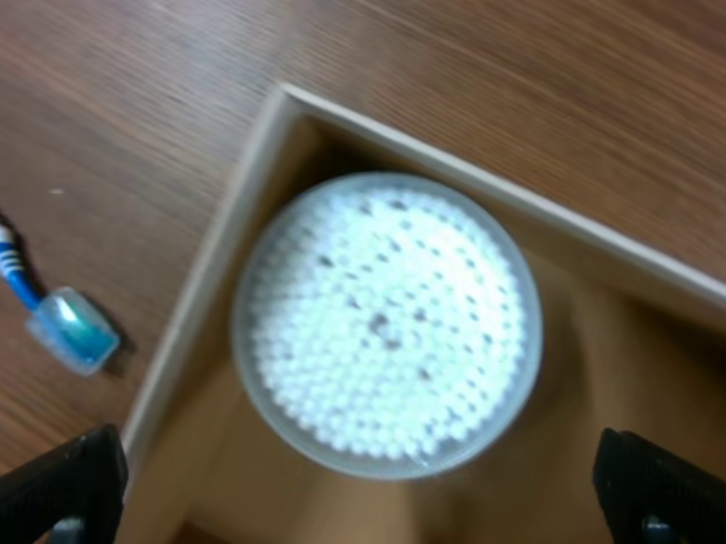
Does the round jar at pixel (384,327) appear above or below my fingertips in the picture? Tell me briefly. In the picture, the round jar at pixel (384,327) is above the fingertips.
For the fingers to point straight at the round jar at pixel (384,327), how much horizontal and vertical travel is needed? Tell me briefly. 0.3 cm right and 0.3 cm up, roughly.
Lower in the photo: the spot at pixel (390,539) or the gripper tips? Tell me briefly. The spot at pixel (390,539) is lower in the photo.
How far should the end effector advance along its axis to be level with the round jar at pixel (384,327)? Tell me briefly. Around 4.1 cm to go.
